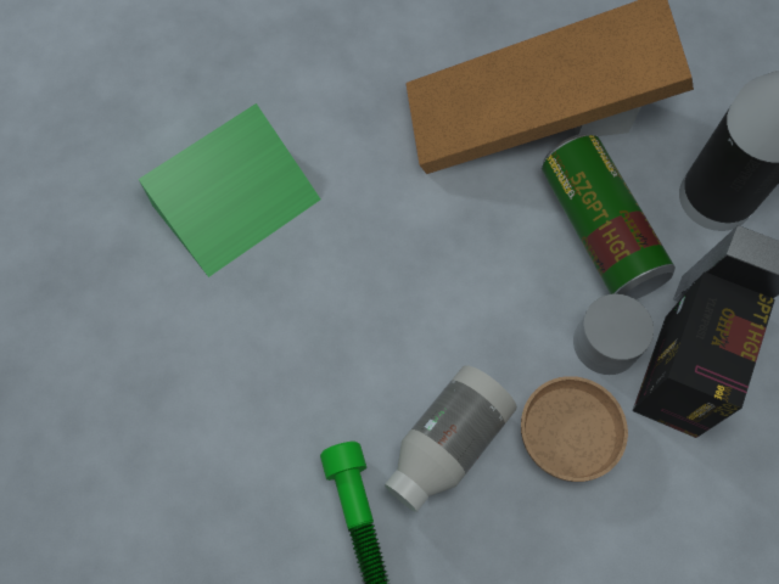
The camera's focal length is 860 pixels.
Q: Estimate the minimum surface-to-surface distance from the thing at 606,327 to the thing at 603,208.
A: 0.3 cm
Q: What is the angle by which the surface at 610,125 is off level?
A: 90°
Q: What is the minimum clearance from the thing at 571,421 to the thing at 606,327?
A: 1.5 cm
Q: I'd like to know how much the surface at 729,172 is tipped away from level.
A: 90°
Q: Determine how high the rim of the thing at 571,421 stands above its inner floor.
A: 1.4 cm
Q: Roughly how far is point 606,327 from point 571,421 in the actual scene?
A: 7.6 cm
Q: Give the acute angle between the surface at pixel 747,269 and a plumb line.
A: 9°
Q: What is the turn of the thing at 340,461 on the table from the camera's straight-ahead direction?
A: 17°
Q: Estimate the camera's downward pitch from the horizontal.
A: 68°
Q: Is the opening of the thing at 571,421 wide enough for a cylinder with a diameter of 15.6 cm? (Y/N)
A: N
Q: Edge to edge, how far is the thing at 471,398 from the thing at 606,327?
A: 7.2 cm
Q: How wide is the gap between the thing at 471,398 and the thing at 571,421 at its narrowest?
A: 0.6 cm
